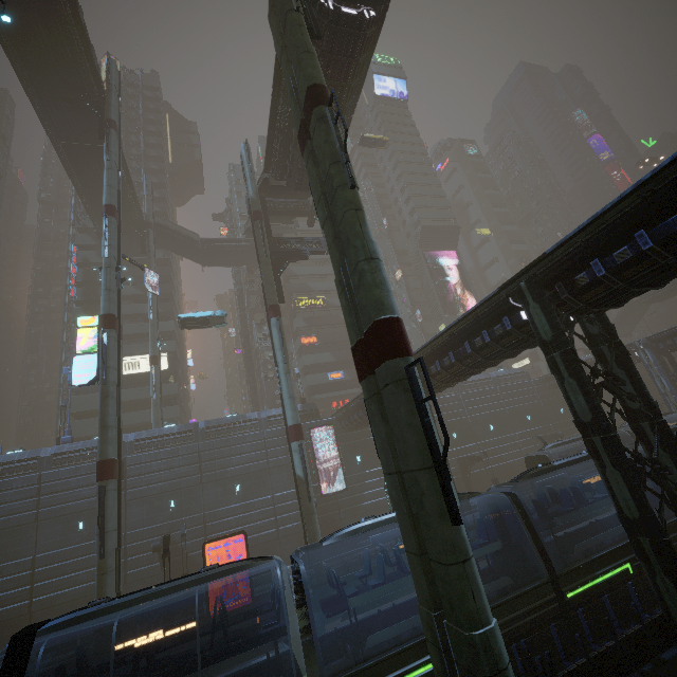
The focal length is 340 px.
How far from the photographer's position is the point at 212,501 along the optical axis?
99.3 feet

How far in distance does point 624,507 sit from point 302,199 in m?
33.0

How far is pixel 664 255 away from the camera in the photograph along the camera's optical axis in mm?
9258

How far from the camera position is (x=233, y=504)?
30859mm

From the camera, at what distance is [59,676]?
7.79 metres

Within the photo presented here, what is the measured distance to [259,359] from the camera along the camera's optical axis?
47406 mm

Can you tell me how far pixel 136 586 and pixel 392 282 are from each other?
176 feet

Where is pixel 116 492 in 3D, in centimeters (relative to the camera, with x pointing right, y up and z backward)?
(-1233, -856, -1883)

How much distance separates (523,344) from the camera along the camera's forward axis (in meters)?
14.9

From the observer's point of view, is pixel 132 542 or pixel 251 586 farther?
pixel 132 542

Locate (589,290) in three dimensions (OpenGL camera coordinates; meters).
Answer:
(8.34, 1.60, -11.24)

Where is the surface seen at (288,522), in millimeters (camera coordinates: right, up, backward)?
(-4625, -16893, -31156)

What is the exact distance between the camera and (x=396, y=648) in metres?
9.34

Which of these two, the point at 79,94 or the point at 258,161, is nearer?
the point at 79,94

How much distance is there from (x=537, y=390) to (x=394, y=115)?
66.8 meters

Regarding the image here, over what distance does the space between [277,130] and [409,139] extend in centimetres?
6172

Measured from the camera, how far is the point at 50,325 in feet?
222

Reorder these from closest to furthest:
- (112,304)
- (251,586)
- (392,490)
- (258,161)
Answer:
(392,490)
(251,586)
(112,304)
(258,161)

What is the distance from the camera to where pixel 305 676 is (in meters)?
14.5

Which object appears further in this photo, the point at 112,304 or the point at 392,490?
the point at 112,304

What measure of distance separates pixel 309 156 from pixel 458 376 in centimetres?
1351

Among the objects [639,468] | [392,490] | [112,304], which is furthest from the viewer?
[112,304]

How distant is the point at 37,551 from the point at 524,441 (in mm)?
48726
